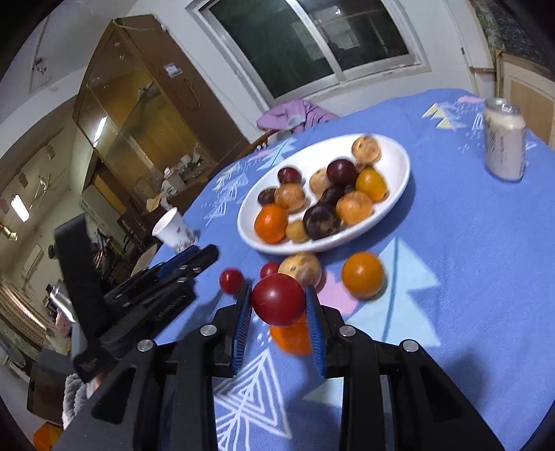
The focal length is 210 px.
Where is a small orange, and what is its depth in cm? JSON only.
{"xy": [270, 223], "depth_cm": 24.9}
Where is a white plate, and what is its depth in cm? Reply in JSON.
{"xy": [394, 165], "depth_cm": 24.9}
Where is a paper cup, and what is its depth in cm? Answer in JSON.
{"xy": [170, 229], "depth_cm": 38.1}
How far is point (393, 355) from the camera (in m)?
0.064
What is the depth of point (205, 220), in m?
0.496
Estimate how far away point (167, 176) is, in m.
1.261
